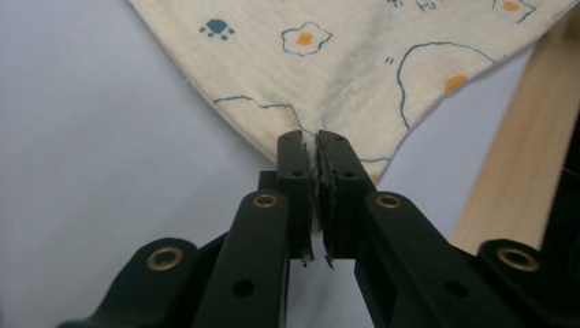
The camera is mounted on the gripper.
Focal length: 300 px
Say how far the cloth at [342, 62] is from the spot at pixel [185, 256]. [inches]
It comes to 5.0 in.

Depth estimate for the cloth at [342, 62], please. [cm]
Estimated at 15.4 cm.

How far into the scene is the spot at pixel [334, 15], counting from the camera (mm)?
Estimated at 173 mm.

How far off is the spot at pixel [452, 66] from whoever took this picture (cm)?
It's about 17.2 cm away.

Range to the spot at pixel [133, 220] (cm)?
Close to 11.0 cm.

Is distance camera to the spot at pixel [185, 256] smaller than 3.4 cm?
No.

